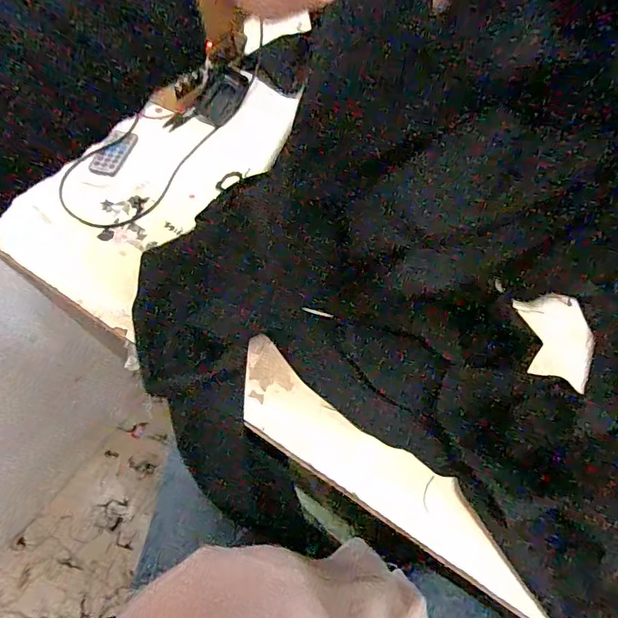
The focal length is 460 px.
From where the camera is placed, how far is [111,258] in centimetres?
54.1

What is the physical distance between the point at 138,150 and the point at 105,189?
8.0 centimetres

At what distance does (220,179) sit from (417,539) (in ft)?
1.598

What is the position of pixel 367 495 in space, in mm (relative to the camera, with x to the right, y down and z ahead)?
(54, 175, 428)

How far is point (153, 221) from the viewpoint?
0.579m

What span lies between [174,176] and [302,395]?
349mm

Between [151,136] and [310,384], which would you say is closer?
[310,384]

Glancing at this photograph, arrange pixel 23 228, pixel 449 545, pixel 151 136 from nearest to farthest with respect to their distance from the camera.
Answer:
pixel 449 545 < pixel 23 228 < pixel 151 136

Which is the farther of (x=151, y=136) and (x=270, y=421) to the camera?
(x=151, y=136)

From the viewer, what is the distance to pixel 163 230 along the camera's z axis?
22.61 inches

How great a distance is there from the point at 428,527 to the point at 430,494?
30mm

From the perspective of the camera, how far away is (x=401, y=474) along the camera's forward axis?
44.3 cm

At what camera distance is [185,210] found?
0.590 m

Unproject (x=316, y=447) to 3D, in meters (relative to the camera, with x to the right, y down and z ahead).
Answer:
(0.007, 0.135, 0.447)

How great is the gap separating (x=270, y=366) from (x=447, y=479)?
0.677ft

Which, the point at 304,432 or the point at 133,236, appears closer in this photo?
the point at 304,432

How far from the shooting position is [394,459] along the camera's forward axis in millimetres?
450

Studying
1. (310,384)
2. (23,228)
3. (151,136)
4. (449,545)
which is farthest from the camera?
(151,136)

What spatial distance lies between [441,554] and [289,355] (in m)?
0.236

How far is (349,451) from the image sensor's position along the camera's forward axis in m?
0.450

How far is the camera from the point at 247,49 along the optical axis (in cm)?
73.8

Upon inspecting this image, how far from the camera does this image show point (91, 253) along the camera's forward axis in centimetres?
54.4

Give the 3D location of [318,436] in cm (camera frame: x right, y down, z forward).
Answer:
(0.9, 12.7, 45.4)
